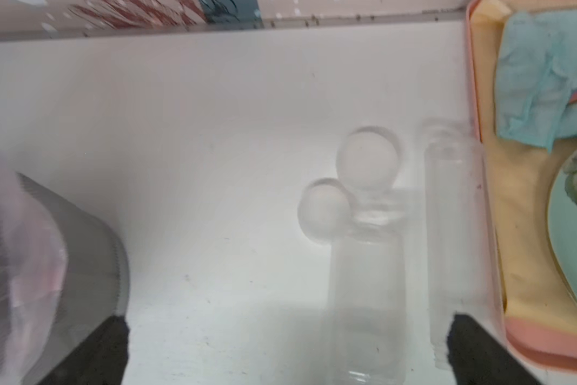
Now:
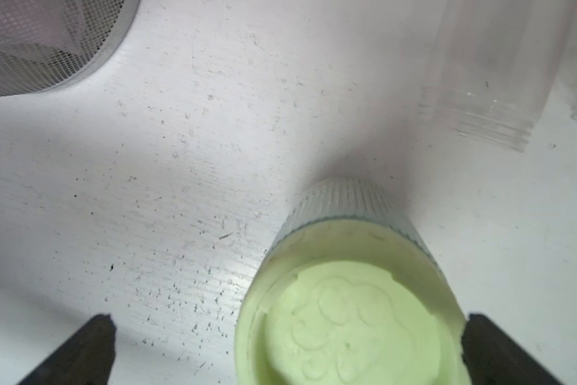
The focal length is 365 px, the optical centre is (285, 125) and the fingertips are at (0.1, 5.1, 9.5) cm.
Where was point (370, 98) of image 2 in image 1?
[297, 376]
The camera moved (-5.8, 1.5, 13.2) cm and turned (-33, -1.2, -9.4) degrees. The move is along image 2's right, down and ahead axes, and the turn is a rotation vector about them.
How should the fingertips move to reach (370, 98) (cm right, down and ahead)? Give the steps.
Match in image 1: (297, 376)
Lens distortion: small
With the camera's turn undone = (297, 376) rotated by (33, 1.2, 9.4) degrees = (284, 135)
Shift in x = 284 - 370 = -86 px
Pixels from centre = 284 - 285 = -1 px
Depth = (focal length * move right - pixels from centre * move ahead) / shift = (365 * (-5.8) - (-1) * 13.2) / (-86) = (-2117 - (-13.2)) / (-86) = -2103.8 / (-86) = 24.5 cm
Right of the camera = (x - centre x) * depth / focal length = (370 - 285) * 24.5 / 365 = 5.7 cm
Down from the camera = (y - centre y) * depth / focal length = (98 - 125) * 24.5 / 365 = -1.8 cm
From the fingertips = (right, down, depth) - fingertips = (5.7, -1.8, 24.5) - (0.1, 5.1, 9.5) = (5.6, -6.9, 15.0) cm
Between the fingers? no
